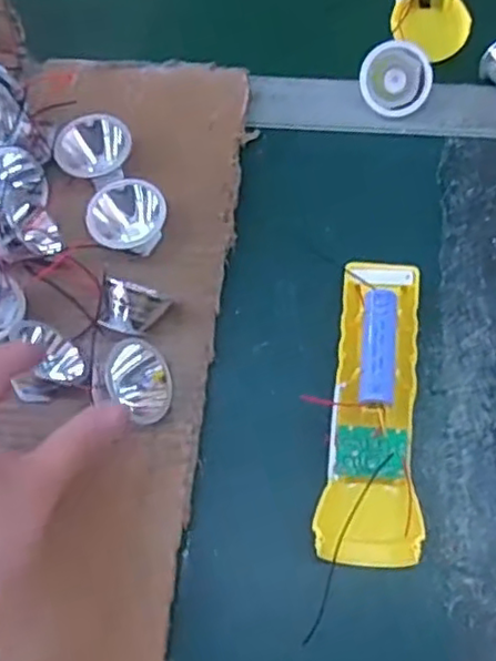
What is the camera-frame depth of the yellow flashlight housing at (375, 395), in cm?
36.1
